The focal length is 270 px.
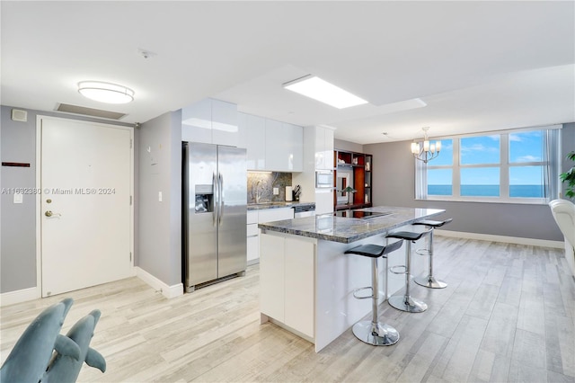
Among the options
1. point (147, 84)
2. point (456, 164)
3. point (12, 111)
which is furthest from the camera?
point (456, 164)

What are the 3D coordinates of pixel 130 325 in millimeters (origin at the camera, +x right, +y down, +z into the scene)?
(-1486, 1265, 2561)

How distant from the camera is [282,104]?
12.3 feet

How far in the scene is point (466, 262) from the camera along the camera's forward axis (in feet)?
14.9

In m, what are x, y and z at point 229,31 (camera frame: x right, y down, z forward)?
(-0.34, -0.94, 1.59)

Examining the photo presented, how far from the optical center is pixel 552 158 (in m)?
5.41

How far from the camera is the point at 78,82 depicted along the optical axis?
2.33 metres

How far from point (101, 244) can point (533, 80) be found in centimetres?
562

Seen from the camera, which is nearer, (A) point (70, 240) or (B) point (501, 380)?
(B) point (501, 380)

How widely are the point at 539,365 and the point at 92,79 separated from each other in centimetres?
413

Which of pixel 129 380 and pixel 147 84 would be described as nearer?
pixel 129 380

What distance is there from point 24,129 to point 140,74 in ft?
6.62

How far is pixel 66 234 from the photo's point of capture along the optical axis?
3346 millimetres

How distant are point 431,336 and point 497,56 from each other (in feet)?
7.46

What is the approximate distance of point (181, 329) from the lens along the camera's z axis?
247 cm

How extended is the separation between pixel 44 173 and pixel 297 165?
12.1 ft

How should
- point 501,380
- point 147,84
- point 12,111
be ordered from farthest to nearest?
point 12,111 > point 147,84 > point 501,380

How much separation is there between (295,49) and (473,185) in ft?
20.7

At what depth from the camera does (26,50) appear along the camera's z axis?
1.80 metres

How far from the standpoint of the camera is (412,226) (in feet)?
11.7

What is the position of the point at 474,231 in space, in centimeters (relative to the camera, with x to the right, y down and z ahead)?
(436, 93, 629)

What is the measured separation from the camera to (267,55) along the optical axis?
6.15 ft

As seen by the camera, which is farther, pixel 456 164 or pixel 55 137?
pixel 456 164
